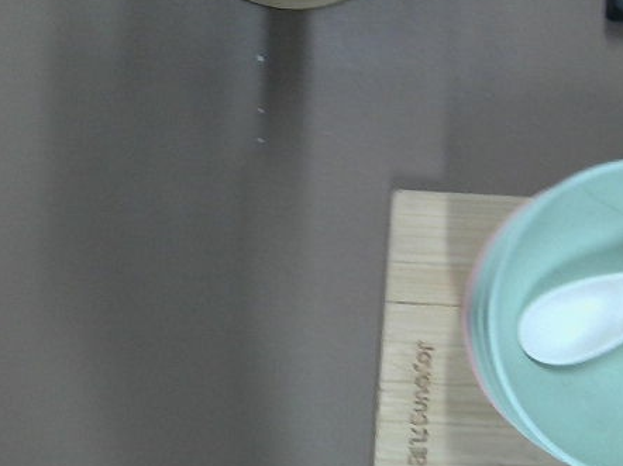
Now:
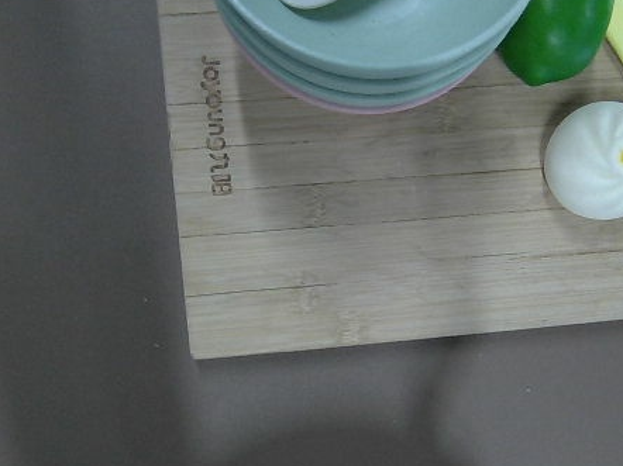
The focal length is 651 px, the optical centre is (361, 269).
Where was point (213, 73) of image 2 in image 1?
[426, 358]
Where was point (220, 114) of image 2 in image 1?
[426, 394]
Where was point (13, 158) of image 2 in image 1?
[230, 399]
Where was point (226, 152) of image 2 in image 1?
[426, 428]
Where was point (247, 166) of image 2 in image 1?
[442, 443]
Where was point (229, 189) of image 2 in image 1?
[423, 461]
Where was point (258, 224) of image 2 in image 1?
out of view
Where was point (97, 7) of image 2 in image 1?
[325, 275]
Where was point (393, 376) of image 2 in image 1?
out of view
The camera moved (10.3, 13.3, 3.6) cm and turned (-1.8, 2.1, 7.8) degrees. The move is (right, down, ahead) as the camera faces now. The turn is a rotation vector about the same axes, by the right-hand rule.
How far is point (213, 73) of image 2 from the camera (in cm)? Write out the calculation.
Same point in image 1: (426, 358)
Lens distortion: small
Without the rotation = (426, 358) rotated by (1.8, -2.1, -7.8) degrees = (412, 329)
Shift in y = 329 - 73 = 256 px
Pixels from centre = 329 - 269 = 60 px
Depth = (focal length * move down - pixels from centre * move ahead) / shift = (651 * 13.3 - 60 * 3.6) / 256 = (8658.3 - 216) / 256 = 8442.3 / 256 = 33.0 cm
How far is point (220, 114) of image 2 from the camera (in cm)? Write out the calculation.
Same point in image 1: (426, 394)
Lens distortion: small
Without the rotation = (426, 394) rotated by (1.8, -2.1, -7.8) degrees = (417, 364)
Shift in y = 364 - 114 = 250 px
Pixels from centre = 364 - 269 = 95 px
Depth = (focal length * move down - pixels from centre * move ahead) / shift = (651 * 13.3 - 95 * 3.6) / 250 = (8658.3 - 342) / 250 = 8316.3 / 250 = 33.3 cm
